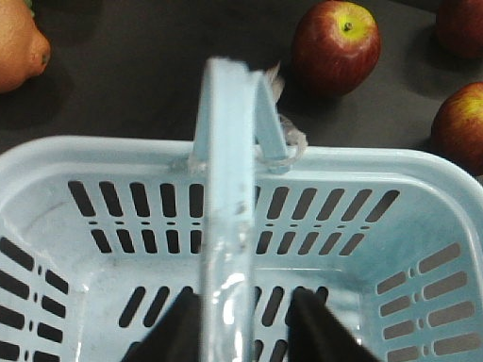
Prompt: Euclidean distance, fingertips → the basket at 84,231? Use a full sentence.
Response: The basket at 84,231 lies roughly 21.2 centimeters from the fingertips.

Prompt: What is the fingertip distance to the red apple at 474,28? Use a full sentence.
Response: Measured from the fingertips, the red apple at 474,28 is 42.2 centimeters away.

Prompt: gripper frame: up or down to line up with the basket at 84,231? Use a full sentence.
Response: To aim directly at the basket at 84,231, the end effector must shift, in its own frame, down.

